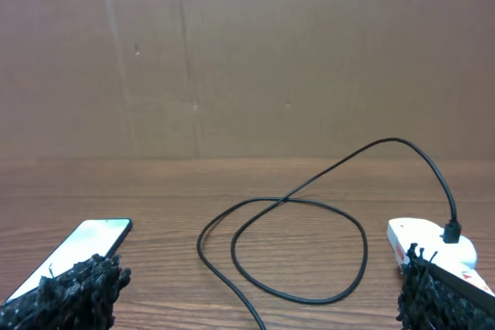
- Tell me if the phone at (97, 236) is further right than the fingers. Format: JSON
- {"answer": false}
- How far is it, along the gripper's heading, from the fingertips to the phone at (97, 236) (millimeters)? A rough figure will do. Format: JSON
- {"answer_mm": 250}
